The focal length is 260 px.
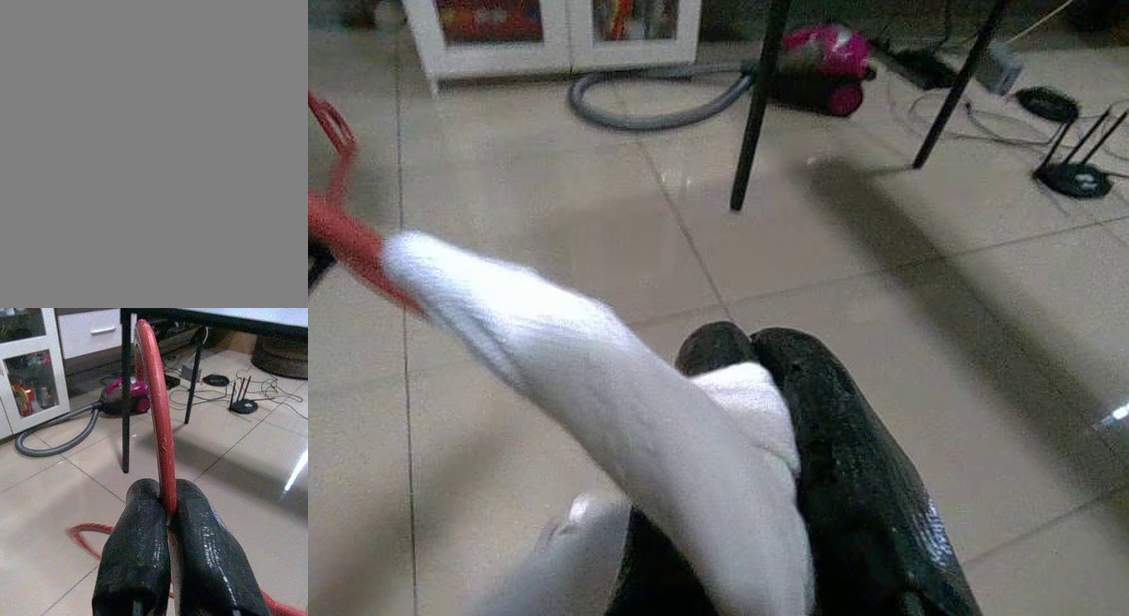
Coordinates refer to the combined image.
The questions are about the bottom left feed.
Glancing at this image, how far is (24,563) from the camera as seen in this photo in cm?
80.7

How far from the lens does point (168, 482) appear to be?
74 mm

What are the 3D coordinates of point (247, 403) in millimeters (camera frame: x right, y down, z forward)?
(569, -359, 1615)

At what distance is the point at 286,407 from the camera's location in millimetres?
1668

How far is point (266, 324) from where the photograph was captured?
58.1 cm

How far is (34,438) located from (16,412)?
5.82 inches

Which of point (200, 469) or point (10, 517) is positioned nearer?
point (10, 517)

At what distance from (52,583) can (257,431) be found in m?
1.222

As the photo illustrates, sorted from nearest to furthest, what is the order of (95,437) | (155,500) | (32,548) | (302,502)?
(155,500)
(32,548)
(302,502)
(95,437)

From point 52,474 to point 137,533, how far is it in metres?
1.124

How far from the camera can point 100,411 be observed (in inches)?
57.68

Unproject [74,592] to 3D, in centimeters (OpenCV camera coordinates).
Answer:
(-23.4, 38.5, 75.7)

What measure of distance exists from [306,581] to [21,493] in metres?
1.055

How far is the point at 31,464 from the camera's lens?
3.733 feet

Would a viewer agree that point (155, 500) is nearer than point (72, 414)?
Yes

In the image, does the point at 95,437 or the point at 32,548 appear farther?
the point at 95,437

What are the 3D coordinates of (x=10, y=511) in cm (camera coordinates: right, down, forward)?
(-53.4, 18.5, 94.6)

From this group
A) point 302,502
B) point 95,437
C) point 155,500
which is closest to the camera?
point 155,500

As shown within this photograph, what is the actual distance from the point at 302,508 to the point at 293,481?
151mm

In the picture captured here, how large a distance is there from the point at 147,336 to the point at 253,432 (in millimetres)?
1478

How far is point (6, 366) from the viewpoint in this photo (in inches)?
43.06

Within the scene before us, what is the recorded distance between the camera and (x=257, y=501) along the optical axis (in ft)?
3.502

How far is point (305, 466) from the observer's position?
1.254m
